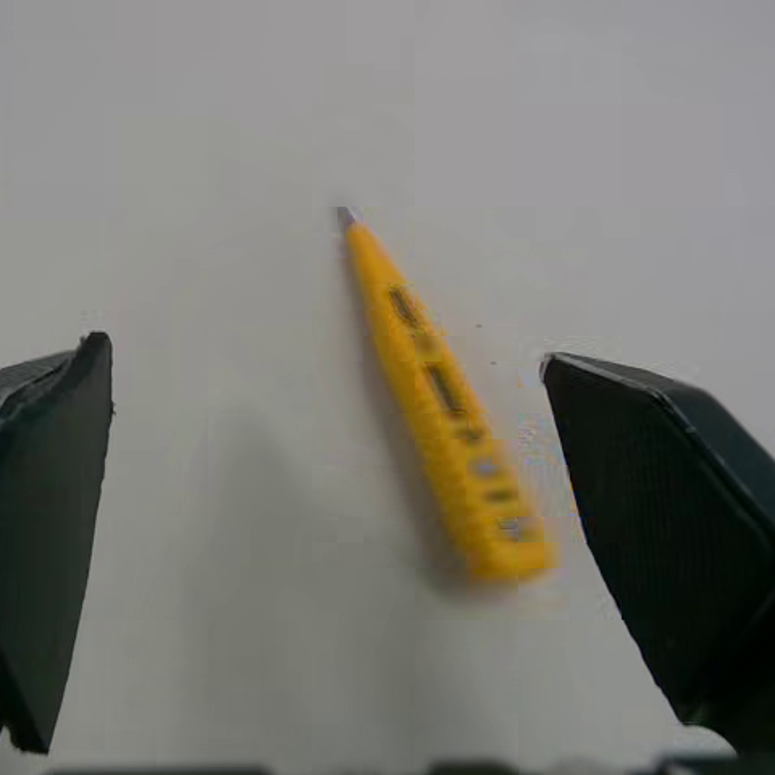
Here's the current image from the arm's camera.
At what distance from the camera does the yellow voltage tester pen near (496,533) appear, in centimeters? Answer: It's roughly 12.7 cm from the lens.
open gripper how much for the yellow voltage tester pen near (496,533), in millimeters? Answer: 16 mm
